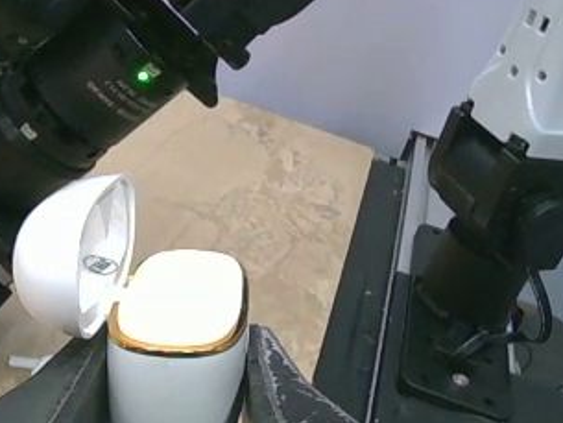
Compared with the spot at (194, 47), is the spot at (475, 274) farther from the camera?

Yes

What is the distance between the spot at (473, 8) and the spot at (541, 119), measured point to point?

33.5 cm

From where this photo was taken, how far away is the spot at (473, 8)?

70.5 cm

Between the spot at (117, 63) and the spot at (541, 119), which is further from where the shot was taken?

The spot at (541, 119)

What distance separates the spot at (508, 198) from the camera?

42.7 cm

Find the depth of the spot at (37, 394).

9.9 cm

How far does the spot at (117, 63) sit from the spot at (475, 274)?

30.0 cm

